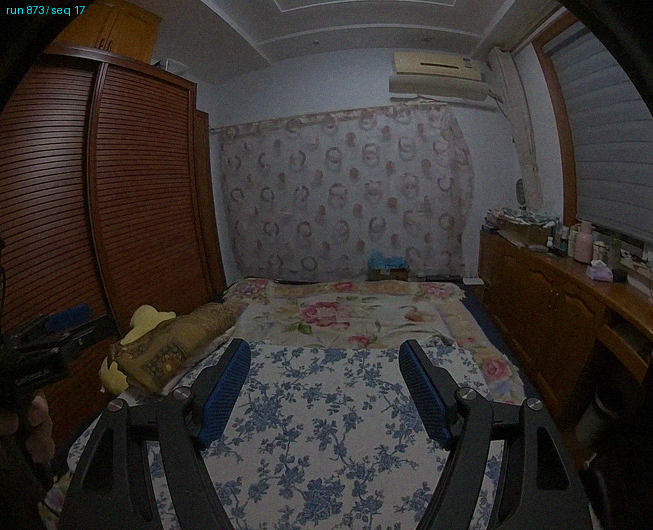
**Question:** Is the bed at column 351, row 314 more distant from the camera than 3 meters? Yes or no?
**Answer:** No.

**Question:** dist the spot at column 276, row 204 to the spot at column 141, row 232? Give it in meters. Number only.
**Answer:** 1.37

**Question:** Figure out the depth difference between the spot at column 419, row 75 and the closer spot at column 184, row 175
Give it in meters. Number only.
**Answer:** 0.24

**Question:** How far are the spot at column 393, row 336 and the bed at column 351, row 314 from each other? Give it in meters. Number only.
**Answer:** 0.28

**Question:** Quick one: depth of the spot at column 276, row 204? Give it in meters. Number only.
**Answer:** 2.15

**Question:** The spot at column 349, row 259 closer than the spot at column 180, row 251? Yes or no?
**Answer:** No.

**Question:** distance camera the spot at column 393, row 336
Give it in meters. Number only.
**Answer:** 1.00

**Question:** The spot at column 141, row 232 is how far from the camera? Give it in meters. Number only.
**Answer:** 0.92

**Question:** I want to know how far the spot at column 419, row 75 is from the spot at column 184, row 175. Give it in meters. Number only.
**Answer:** 1.82

